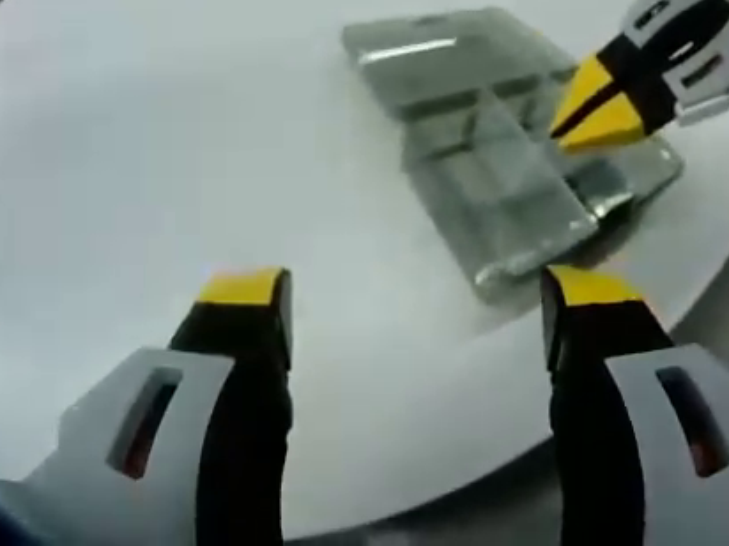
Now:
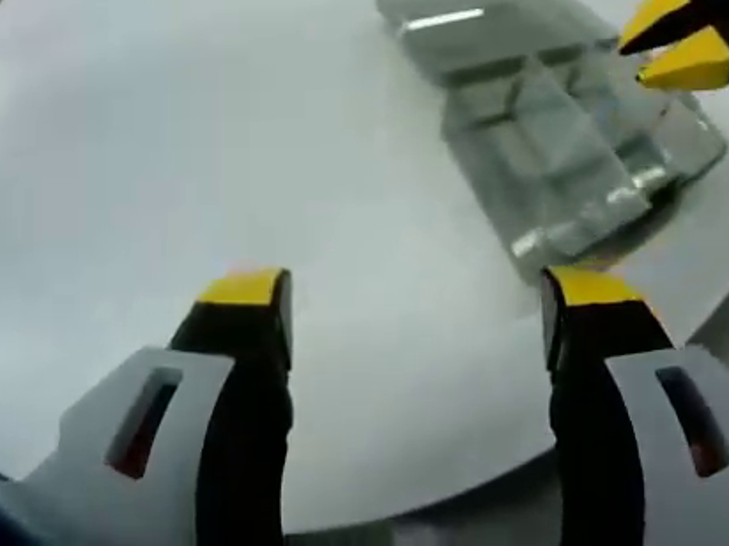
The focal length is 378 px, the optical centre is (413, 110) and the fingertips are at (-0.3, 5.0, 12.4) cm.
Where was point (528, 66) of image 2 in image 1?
[482, 99]
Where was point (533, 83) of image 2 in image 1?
[487, 116]
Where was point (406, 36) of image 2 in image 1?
[365, 70]
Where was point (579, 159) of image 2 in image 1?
[530, 187]
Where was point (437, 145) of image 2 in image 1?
[398, 176]
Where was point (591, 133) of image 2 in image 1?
[541, 163]
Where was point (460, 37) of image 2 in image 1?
[417, 72]
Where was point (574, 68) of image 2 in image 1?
[530, 98]
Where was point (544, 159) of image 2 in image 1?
[499, 186]
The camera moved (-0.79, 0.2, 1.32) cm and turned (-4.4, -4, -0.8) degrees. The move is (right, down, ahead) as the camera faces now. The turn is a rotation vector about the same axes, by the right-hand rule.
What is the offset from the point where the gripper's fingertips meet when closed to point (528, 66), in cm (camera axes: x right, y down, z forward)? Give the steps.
Same point in image 1: (482, 99)
Lens distortion: too large to triangulate
Depth ≈ 21.9 cm
Right of the camera ≈ 6.9 cm
Down from the camera ≈ -2.7 cm
Offset = (right, down, depth) − fingertips = (6.9, -2.7, 21.9) − (-0.3, 5.0, 12.4) = (7.2, -7.7, 9.5) cm
Between the fingers? no
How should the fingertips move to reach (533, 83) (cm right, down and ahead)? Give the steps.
Same point in image 1: (487, 116)
Lens distortion: too large to triangulate
Depth ≈ 21.7 cm
Right of the camera ≈ 7.1 cm
Down from the camera ≈ -1.6 cm
Offset = (right, down, depth) − fingertips = (7.1, -1.6, 21.7) − (-0.3, 5.0, 12.4) = (7.4, -6.6, 9.3) cm
Between the fingers? no
